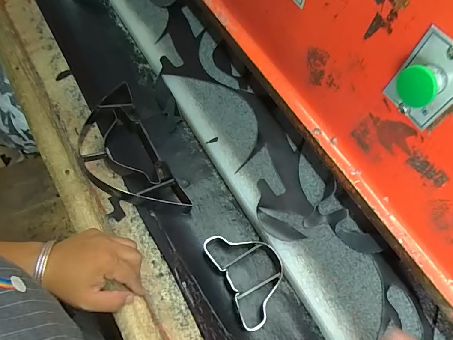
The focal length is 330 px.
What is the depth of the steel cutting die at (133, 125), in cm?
51.5
